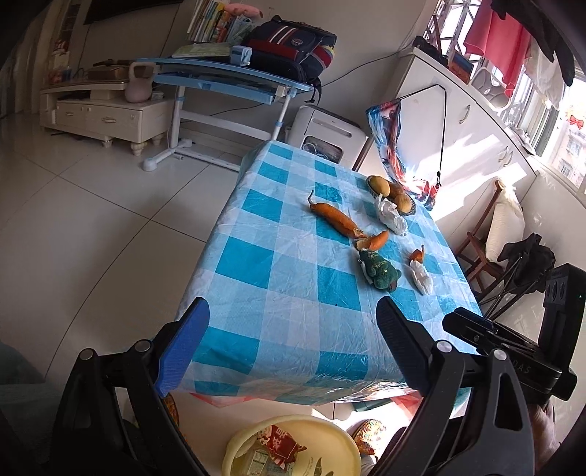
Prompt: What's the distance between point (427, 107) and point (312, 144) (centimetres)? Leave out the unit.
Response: 61.6

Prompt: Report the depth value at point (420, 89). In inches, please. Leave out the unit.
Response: 29.5

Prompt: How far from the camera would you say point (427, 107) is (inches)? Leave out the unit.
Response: 31.1

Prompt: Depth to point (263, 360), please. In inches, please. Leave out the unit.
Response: 6.6

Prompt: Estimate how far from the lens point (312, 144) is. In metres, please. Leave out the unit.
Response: 1.043

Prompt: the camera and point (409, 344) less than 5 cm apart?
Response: Nope

